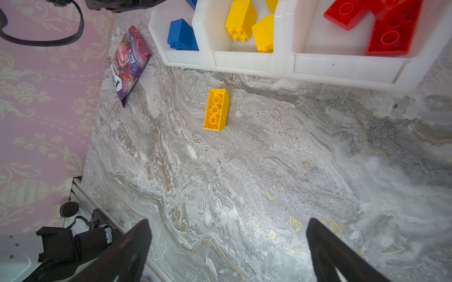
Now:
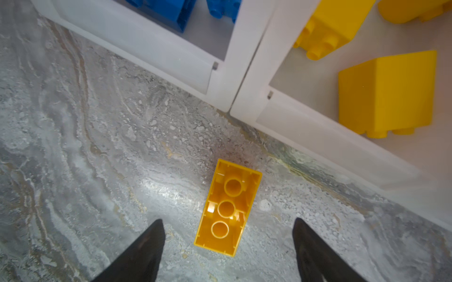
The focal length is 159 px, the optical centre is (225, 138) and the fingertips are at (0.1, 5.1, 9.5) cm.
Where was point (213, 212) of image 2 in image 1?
[210, 113]
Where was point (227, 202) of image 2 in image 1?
[214, 106]
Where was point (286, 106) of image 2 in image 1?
[221, 55]
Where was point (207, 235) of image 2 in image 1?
[208, 123]
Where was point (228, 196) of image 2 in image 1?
[214, 104]
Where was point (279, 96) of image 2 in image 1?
[216, 52]
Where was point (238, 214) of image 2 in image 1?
[219, 111]
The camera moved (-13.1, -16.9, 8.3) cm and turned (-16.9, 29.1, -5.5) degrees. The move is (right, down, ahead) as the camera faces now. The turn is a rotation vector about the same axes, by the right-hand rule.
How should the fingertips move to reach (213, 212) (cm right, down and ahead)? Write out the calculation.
Match in image 1: (210, 113)
Lens distortion: small
Without the rotation = (210, 113) rotated by (16.9, -29.1, 5.5) degrees = (114, 41)
Shift in y = 41 − 212 = -171 px
Pixels from centre = 41 − 138 = -97 px
Depth = (focal length × move down − pixels from centre × move ahead) ÷ shift = (159 × (-16.9) − (-97) × 8.3) ÷ (-171) = (-2687.1 − (-805.1)) ÷ (-171) = -1882 ÷ (-171) = 11.0 cm
Right of the camera ≈ -0.9 cm
Down from the camera ≈ 4.8 cm
Offset = (right, down, depth) − fingertips = (-0.9, 4.8, 11.0) − (0.1, 5.1, 9.5) = (-1.0, -0.3, 1.5) cm
If I closed now, would that point be between the fingertips? maybe
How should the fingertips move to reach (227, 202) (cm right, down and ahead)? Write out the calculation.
Match in image 1: (214, 106)
Lens distortion: small
Without the rotation = (214, 106) rotated by (16.9, -29.1, 5.5) degrees = (120, 33)
Shift in y = 33 − 202 = -169 px
Pixels from centre = 33 − 138 = -105 px
Depth = (focal length × move down − pixels from centre × move ahead) ÷ shift = (159 × (-16.9) − (-105) × 8.3) ÷ (-169) = (-2687.1 − (-871.5)) ÷ (-169) = -1815.6 ÷ (-169) = 10.7 cm
Right of the camera ≈ 0.1 cm
Down from the camera ≈ 4.1 cm
Offset = (right, down, depth) − fingertips = (0.1, 4.1, 10.7) − (0.1, 5.1, 9.5) = (0.0, -1.0, 1.2) cm
If I closed now, would that point be between the fingertips? no
